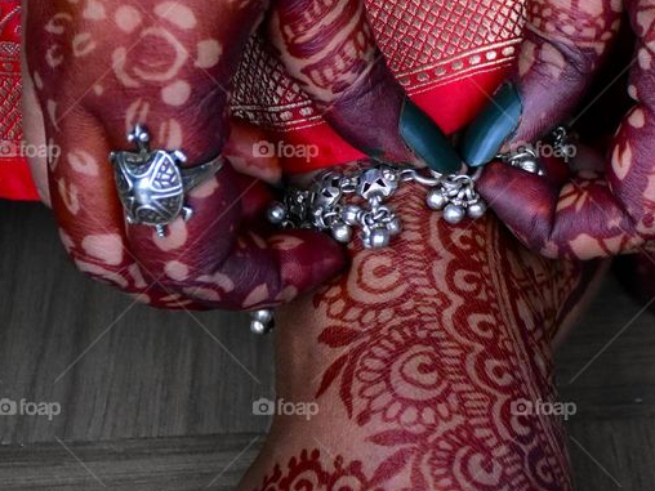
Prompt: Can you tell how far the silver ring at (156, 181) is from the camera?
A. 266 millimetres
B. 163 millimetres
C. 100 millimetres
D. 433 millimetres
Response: D. 433 millimetres

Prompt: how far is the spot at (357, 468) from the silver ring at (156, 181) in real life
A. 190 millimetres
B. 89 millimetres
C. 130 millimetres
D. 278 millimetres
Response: B. 89 millimetres

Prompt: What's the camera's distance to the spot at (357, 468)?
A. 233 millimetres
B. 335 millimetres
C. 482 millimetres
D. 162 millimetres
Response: C. 482 millimetres

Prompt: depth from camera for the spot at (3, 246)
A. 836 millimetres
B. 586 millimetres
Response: B. 586 millimetres

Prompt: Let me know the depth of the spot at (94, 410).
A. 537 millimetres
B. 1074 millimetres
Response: A. 537 millimetres

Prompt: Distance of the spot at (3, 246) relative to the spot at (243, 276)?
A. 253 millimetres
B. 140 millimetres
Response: B. 140 millimetres

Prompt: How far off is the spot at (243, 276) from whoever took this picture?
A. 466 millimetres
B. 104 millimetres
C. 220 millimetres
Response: A. 466 millimetres

